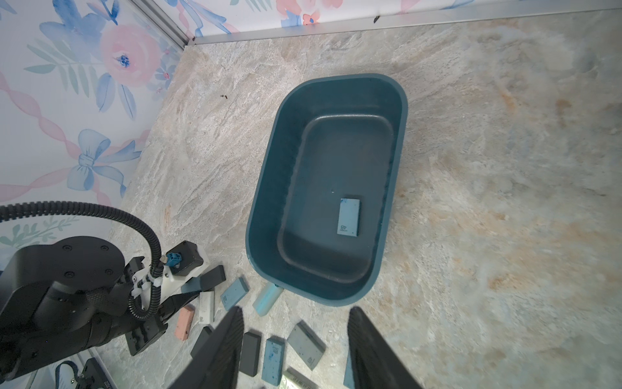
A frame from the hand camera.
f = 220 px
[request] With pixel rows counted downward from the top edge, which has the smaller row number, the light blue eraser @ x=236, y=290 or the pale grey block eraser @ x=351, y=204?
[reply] the pale grey block eraser
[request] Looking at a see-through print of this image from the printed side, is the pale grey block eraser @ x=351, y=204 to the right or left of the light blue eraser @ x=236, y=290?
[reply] right
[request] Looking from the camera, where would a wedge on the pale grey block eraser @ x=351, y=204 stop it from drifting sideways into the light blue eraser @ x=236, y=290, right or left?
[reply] left
